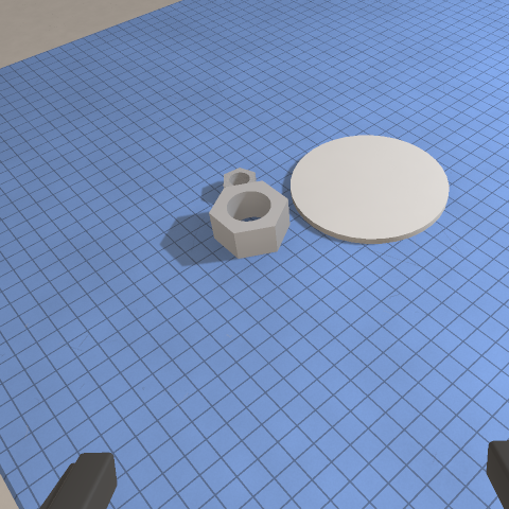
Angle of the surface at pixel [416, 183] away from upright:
90°
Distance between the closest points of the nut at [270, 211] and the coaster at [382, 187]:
0.009 metres
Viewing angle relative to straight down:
43°
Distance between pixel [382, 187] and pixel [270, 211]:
0.077 metres
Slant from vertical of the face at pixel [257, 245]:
0°
